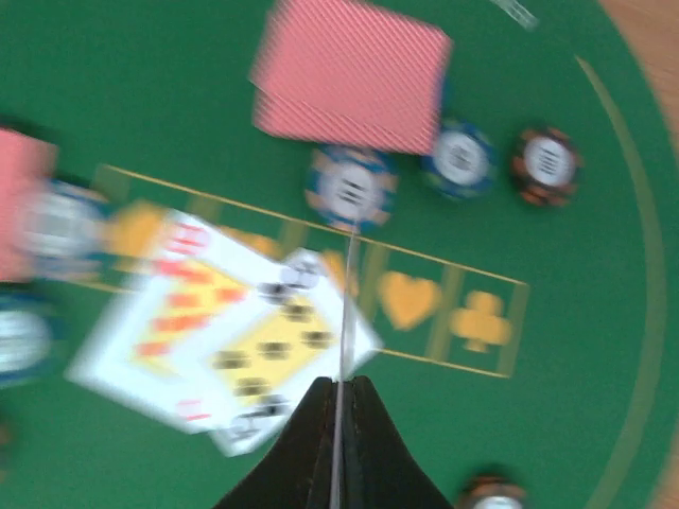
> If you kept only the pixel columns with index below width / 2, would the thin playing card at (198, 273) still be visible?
Yes
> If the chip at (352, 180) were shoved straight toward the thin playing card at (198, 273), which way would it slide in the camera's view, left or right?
Left
